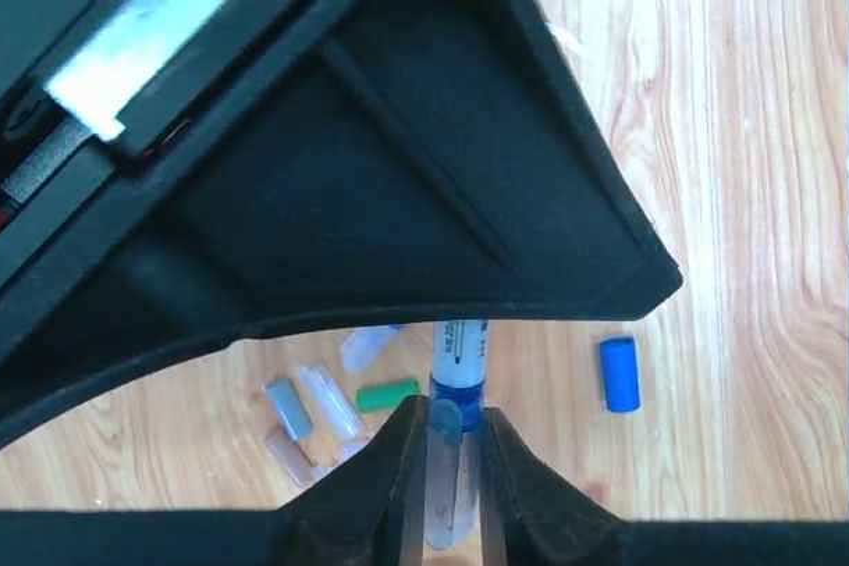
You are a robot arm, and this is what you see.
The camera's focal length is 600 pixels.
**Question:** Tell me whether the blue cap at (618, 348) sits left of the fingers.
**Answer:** No.

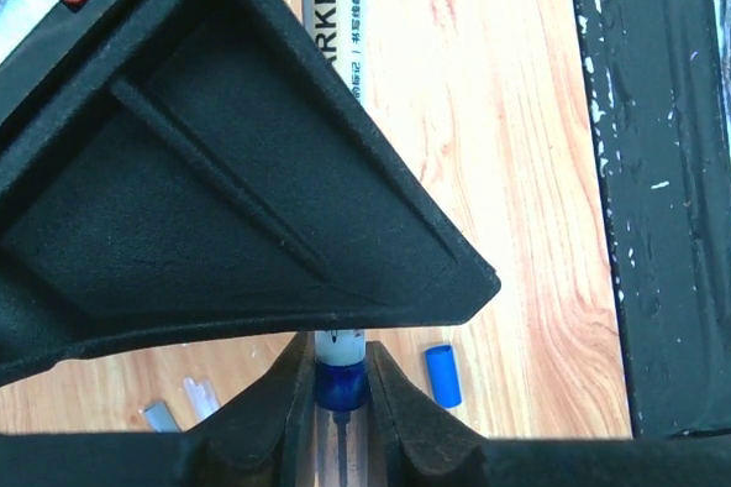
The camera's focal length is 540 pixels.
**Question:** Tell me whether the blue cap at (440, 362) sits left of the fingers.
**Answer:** No.

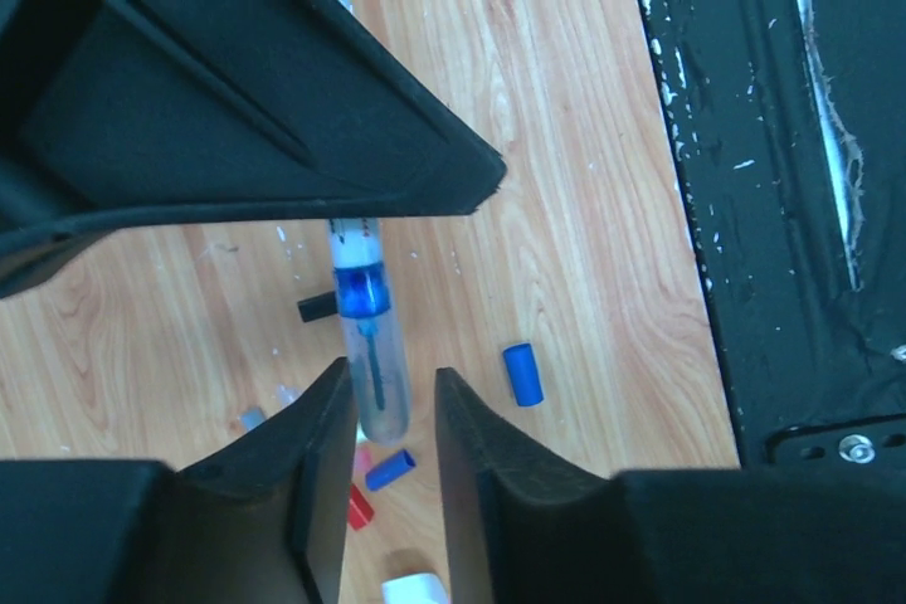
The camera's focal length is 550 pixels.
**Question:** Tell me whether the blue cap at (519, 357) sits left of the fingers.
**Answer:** No.

